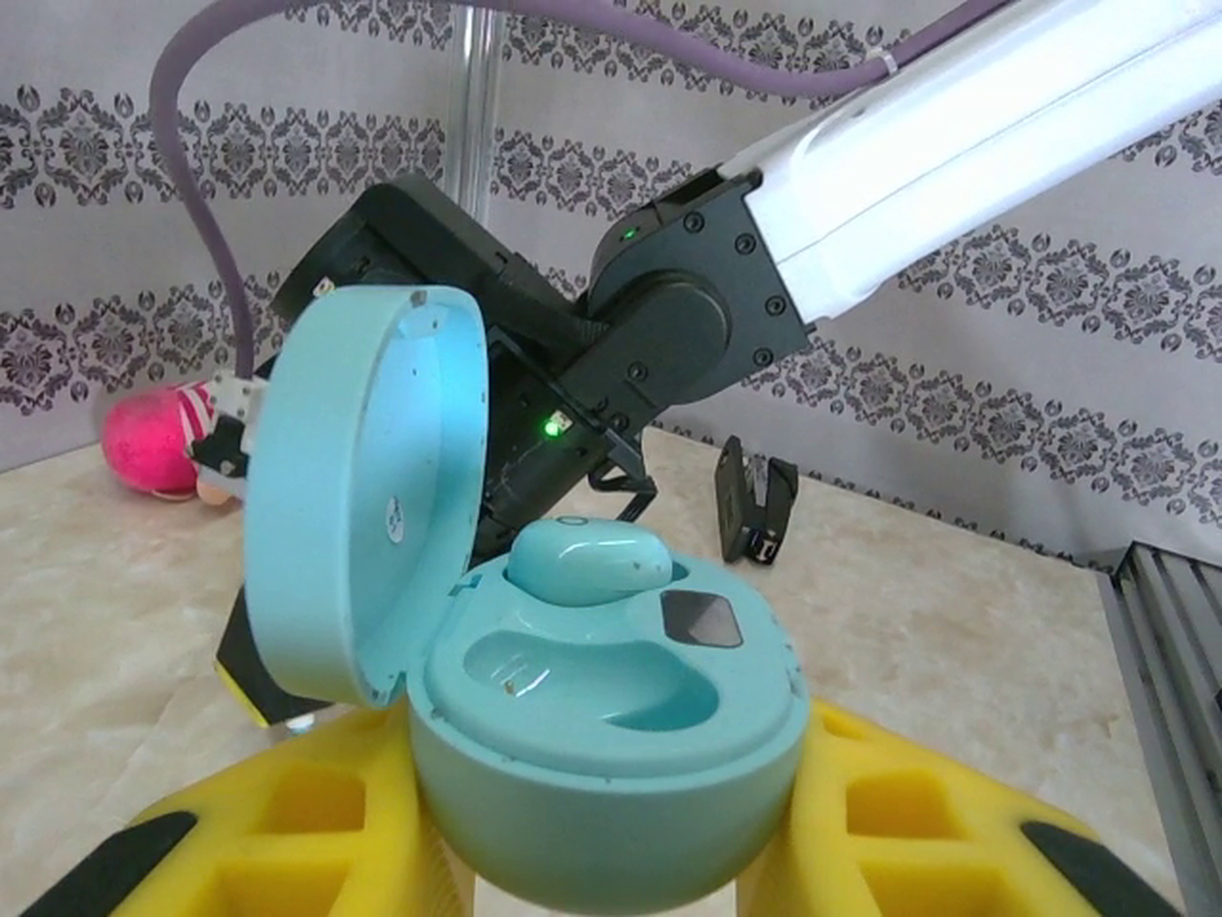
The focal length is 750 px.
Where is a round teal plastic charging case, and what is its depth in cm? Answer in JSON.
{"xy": [608, 698], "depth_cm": 7.7}
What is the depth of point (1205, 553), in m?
0.643
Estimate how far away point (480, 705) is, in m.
0.064
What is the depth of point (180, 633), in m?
0.390
